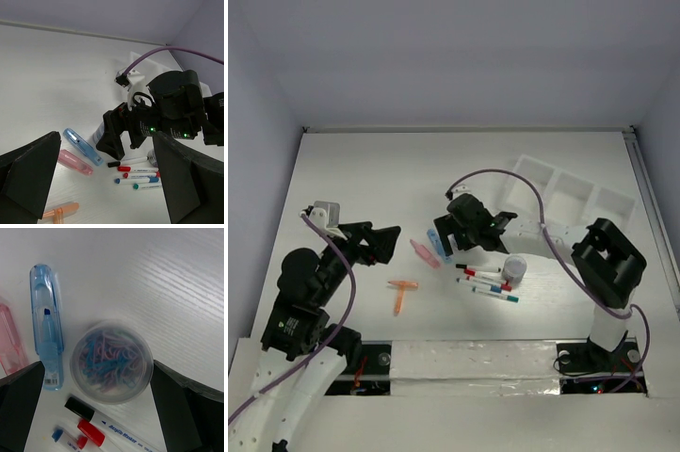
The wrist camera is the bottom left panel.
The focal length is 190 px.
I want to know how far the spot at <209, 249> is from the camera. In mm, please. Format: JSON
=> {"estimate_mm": 164}
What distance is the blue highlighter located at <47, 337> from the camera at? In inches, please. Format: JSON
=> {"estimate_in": 6.7}
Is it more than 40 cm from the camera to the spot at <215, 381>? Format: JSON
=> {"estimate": false}
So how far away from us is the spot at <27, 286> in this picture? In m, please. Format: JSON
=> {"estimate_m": 0.173}
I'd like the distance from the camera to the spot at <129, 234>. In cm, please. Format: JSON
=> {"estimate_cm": 16.3}
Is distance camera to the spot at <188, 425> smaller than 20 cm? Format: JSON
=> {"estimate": true}
